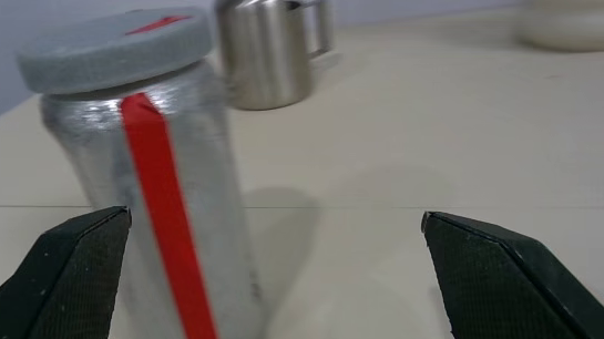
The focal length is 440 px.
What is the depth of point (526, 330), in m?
0.067
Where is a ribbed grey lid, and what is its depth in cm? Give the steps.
Pixel: (128, 48)
Opposite edges: (21, 73), (208, 27)
Size in pixels = √((208 − 21)² + (73 − 27)²) = 193 px
Real size ≈ 5.5 cm
Depth = focal length × real size ÷ size in pixels = 440 × 5.5 ÷ 193 = 12.5 cm
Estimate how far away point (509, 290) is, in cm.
7.1
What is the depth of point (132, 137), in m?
0.120
